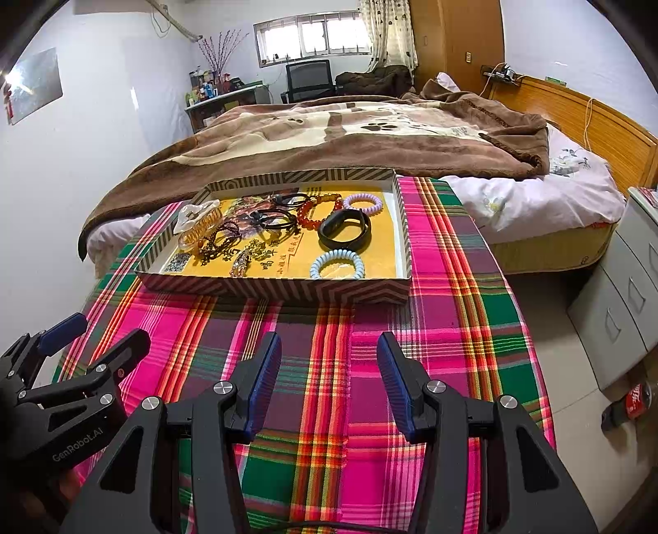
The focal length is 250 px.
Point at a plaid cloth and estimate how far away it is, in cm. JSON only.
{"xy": [330, 455], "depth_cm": 14.3}
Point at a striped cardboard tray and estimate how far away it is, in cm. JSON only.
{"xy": [291, 290], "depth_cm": 22.8}
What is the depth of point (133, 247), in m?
0.367
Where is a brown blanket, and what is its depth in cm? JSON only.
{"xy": [439, 132], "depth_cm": 79.0}
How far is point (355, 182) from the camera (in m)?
0.377
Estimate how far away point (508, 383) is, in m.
0.154
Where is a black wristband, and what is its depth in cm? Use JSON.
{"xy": [334, 221], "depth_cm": 29.7}
